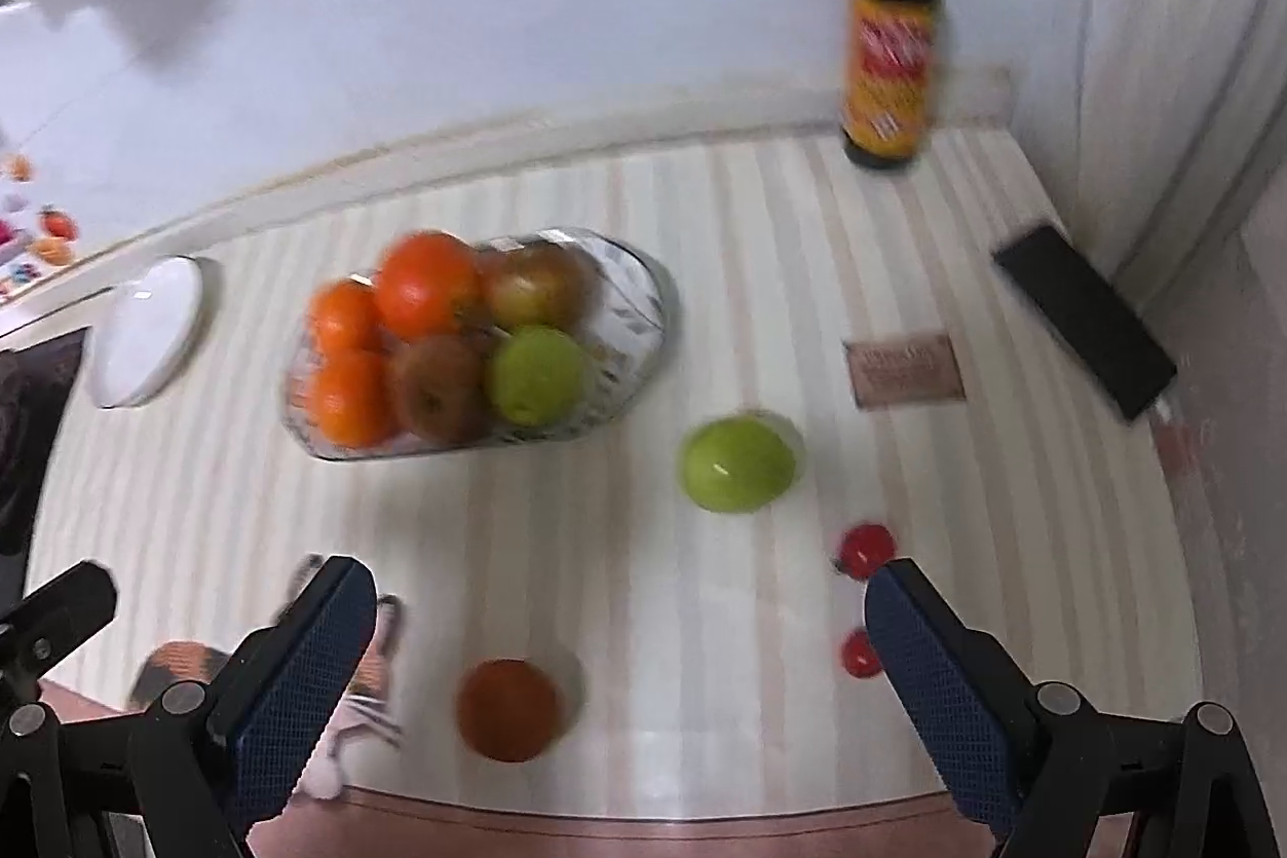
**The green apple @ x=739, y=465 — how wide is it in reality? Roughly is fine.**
It measures about 6 centimeters.

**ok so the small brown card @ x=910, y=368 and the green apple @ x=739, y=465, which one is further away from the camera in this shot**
The small brown card, by depth.

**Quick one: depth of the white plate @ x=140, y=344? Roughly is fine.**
Estimated at 51 centimeters.

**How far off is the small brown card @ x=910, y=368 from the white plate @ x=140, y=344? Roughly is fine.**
The distance is about 69 centimeters.

